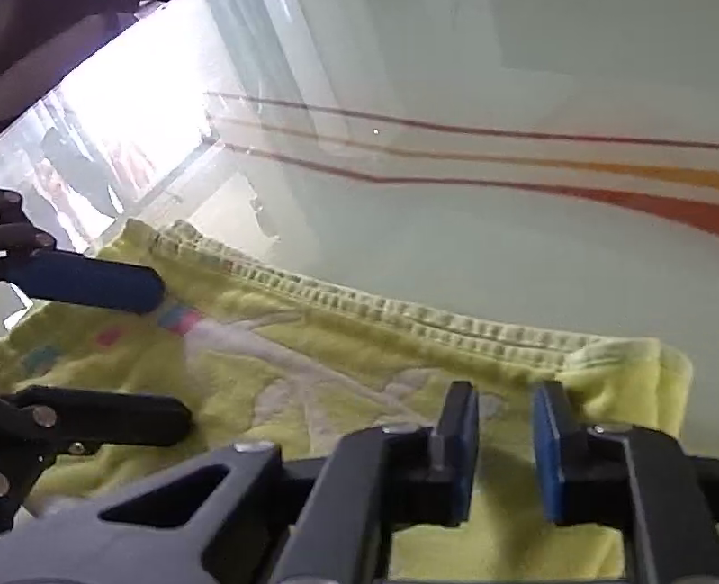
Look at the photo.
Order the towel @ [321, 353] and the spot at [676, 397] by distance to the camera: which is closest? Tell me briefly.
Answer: Should be the spot at [676, 397].
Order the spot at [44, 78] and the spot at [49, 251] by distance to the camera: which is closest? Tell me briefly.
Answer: Should be the spot at [49, 251].
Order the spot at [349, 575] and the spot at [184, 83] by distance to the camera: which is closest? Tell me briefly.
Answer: Should be the spot at [349, 575].
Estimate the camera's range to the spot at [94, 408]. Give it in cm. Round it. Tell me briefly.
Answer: Maybe 21 cm.
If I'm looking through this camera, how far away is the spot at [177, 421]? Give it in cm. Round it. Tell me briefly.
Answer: I'd say 19 cm.
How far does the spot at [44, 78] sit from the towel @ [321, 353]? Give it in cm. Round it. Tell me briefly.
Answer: Close to 83 cm.
